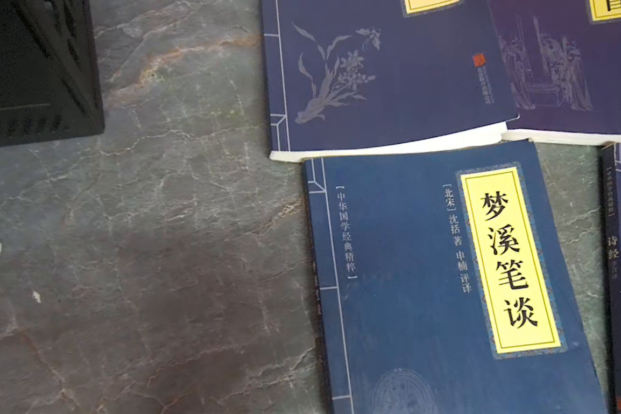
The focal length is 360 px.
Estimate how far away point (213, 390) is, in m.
0.17
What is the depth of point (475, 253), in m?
0.20
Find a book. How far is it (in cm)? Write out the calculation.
Location: (460, 367)
Edge pixels: (326, 367), (584, 333)
Span in pixels = √((584 − 326)² + (367 − 333)²) = 260 px
Physical span ≈ 13.5 cm
Depth = focal length × physical span ÷ span in pixels = 360 × 13.5 ÷ 260 = 18.7 cm
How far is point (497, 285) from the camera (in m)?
0.19
